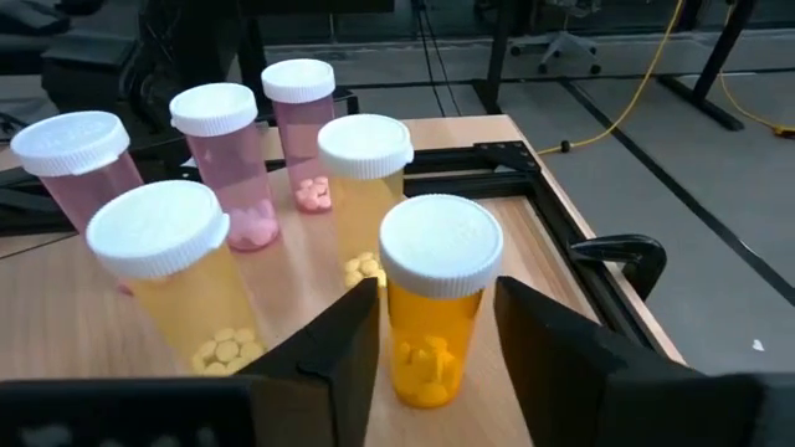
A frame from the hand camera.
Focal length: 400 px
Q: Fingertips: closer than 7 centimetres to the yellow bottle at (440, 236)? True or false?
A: True.
